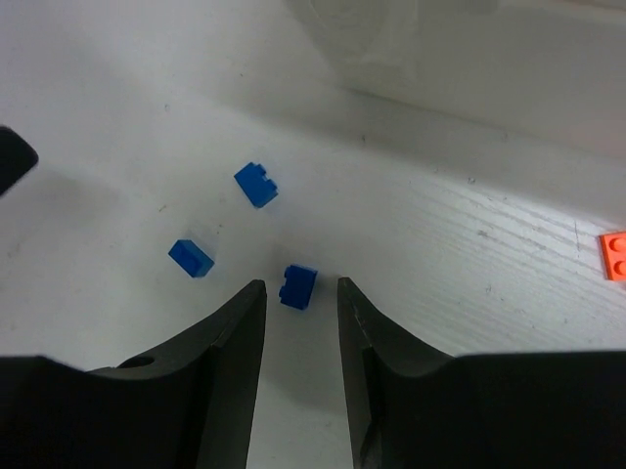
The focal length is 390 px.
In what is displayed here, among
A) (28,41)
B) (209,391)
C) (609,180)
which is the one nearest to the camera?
(209,391)

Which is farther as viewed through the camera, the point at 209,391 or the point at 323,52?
the point at 323,52

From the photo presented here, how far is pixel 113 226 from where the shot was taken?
0.177 meters

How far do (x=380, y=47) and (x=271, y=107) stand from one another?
69 mm

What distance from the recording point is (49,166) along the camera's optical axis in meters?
0.186

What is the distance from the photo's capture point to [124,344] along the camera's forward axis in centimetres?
17.4

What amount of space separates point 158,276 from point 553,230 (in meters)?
0.159

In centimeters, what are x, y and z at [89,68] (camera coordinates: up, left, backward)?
(8.0, 10.7, -18.2)

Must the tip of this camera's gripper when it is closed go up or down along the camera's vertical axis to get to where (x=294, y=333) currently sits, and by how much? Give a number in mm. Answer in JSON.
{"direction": "down", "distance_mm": 20}

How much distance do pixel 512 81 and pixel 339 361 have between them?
11.2 cm

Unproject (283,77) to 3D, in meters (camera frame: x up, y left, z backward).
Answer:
(0.066, 0.013, -0.160)

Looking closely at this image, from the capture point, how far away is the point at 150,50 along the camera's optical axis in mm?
175

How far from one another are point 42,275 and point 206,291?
0.088m

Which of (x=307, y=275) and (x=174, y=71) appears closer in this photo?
(x=307, y=275)

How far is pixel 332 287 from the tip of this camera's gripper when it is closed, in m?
0.013

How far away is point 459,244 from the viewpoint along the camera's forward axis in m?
0.143

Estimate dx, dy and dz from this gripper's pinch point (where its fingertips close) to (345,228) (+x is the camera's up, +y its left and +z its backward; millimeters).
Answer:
(23, -17, -4)

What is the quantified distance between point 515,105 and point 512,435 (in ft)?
0.359

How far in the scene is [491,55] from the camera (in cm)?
8.8

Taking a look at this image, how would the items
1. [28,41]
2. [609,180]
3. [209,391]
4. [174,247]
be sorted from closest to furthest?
[209,391]
[609,180]
[174,247]
[28,41]

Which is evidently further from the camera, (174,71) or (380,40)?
(174,71)

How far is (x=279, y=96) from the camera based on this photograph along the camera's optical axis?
16.0cm

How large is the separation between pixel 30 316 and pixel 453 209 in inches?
7.90

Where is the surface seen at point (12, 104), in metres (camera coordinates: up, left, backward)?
(0.067, 0.152, -0.192)

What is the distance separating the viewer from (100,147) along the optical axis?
0.179 meters

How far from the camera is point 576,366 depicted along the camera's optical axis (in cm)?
3.3

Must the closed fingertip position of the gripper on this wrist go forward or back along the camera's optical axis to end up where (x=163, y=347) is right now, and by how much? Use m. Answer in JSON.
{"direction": "back", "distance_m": 0.065}
